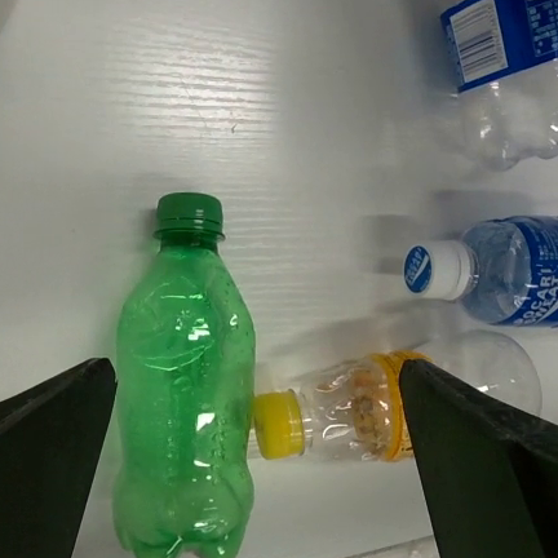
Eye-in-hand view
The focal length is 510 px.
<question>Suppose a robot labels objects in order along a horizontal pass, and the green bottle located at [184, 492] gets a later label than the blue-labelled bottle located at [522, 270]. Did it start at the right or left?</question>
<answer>Right.</answer>
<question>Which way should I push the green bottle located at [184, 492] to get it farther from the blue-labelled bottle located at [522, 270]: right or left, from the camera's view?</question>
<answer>Left.</answer>
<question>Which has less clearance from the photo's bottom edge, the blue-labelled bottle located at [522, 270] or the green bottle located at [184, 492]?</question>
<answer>The green bottle.</answer>
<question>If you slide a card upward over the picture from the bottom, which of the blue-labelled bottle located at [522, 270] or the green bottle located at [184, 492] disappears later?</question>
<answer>The blue-labelled bottle.</answer>
